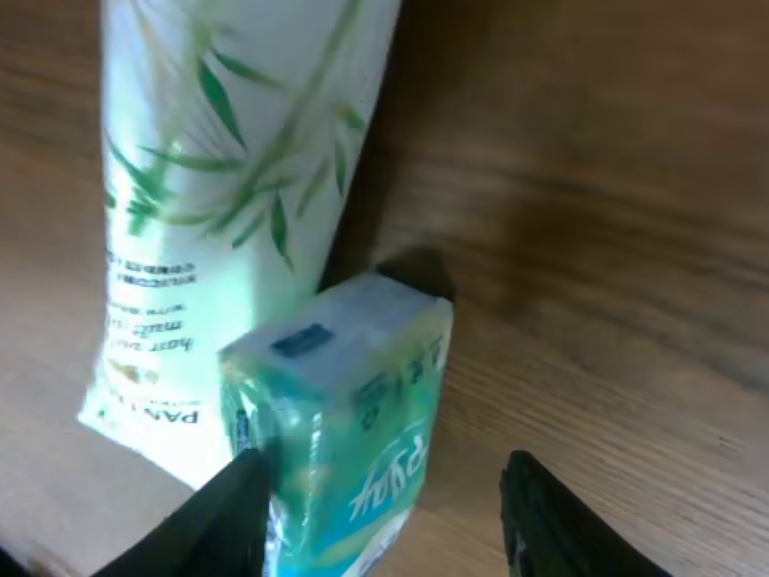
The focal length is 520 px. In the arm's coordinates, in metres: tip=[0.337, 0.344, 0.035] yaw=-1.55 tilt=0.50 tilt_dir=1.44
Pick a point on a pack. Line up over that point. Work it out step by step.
Pack: pixel (346, 423)
Spot straight below the gripper: (402, 449)
Error right in the image ≈ -0.004 m
Error up in the image ≈ 0.013 m
Image right, in the arm's axes = (cos(yaw), sin(yaw)) = (cos(-1.55), sin(-1.55)) = (0.021, -1.000)
Image up, in the arm's axes = (-sin(yaw), cos(yaw)) = (1.000, 0.021)
Move = error right * image right + error up * image up = -0.004 * (0.021, -1.000) + 0.013 * (1.000, 0.021) = (0.013, 0.004) m
Target = tip + move = (0.337, 0.344) + (0.013, 0.004) = (0.350, 0.348) m
Length of the move = sqrt(0.013^2 + 0.004^2) = 0.014 m
Lined up before the move (within 0.02 m)? 0.014 < 0.02, so yes
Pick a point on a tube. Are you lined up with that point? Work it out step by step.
Tube: pixel (218, 210)
Spot straight below the gripper: (402, 449)
Error right in the image ≈ -0.035 m
Error up in the image ≈ 0.045 m
Image right, in the arm's axes = (cos(yaw), sin(yaw)) = (cos(-1.55), sin(-1.55)) = (0.021, -1.000)
Image up, in the arm's axes = (-sin(yaw), cos(yaw)) = (1.000, 0.021)
Move = error right * image right + error up * image up = -0.035 * (0.021, -1.000) + 0.045 * (1.000, 0.021) = (0.044, 0.036) m
Target = tip + move = (0.337, 0.344) + (0.044, 0.036) = (0.381, 0.380) m
Length of the move = sqrt(0.044^2 + 0.036^2) = 0.057 m
Lined up (within 0.02 m)? 0.057 >= 0.02, so no
